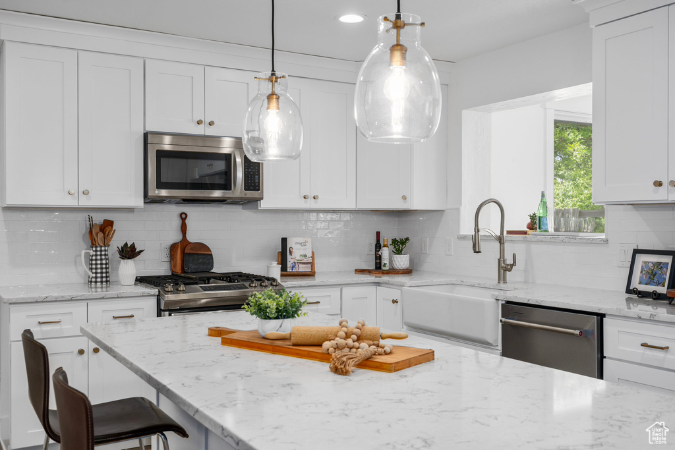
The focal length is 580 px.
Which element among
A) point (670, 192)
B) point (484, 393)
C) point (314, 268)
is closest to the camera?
point (484, 393)

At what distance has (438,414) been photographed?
49.8 inches

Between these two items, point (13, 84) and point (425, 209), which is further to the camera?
point (425, 209)

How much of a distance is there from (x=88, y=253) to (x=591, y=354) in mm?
3075

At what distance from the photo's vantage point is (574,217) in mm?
3805

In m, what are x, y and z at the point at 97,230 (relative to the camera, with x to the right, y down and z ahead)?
(-1.52, 0.04, 3.66)

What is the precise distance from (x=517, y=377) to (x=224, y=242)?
9.98 ft

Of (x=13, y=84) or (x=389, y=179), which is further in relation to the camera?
(x=389, y=179)

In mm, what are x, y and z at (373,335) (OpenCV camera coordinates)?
(114, 351, 1840)

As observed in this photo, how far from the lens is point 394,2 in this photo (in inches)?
123

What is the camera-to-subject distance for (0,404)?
3498 mm

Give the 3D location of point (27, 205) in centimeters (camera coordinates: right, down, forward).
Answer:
(-181, -12, 337)

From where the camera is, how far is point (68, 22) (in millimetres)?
3408

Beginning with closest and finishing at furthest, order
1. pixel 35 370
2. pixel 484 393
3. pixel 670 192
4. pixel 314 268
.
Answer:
1. pixel 484 393
2. pixel 35 370
3. pixel 670 192
4. pixel 314 268

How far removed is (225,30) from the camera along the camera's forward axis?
3.63m

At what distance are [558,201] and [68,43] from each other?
3.55m

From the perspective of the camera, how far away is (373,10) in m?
3.28

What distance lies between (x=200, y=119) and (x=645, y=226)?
2.79 metres

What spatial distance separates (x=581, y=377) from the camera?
1574 millimetres

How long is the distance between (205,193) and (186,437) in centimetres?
224

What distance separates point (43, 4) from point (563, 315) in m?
3.24

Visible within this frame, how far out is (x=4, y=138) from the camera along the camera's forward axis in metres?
3.31

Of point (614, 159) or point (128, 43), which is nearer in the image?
point (614, 159)
